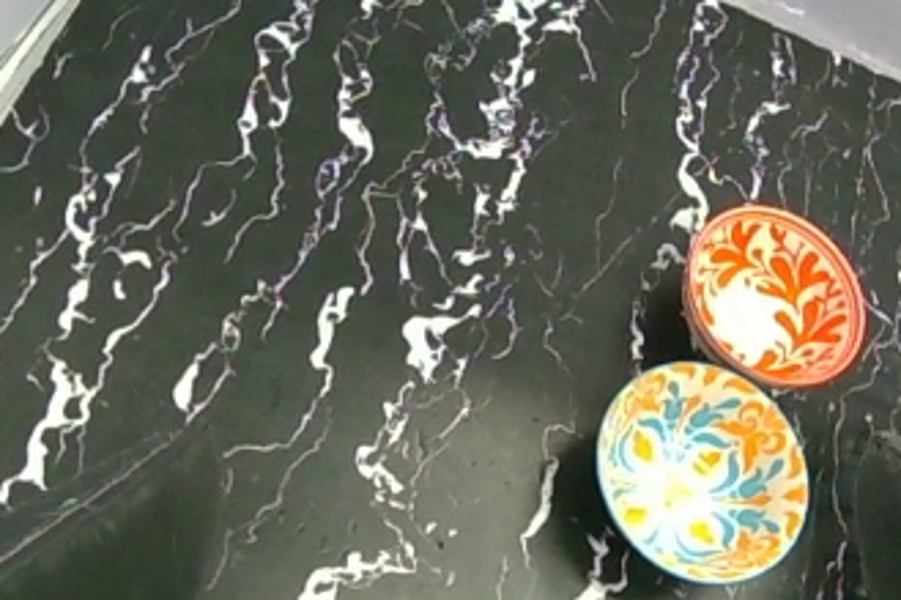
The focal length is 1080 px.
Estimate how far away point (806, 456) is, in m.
0.653
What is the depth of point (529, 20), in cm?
72.8
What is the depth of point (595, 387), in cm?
62.7
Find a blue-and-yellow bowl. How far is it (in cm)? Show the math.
Pixel: (699, 469)
Opposite edges: (702, 363), (702, 582)
Apparent size = 582 - 363 = 219 px
Actual size ≈ 11.9 cm
Depth = focal length · actual size / apparent size = 1080 · 11.9 / 219 = 58.7 cm
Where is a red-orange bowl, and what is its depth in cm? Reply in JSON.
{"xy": [779, 297], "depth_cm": 66.6}
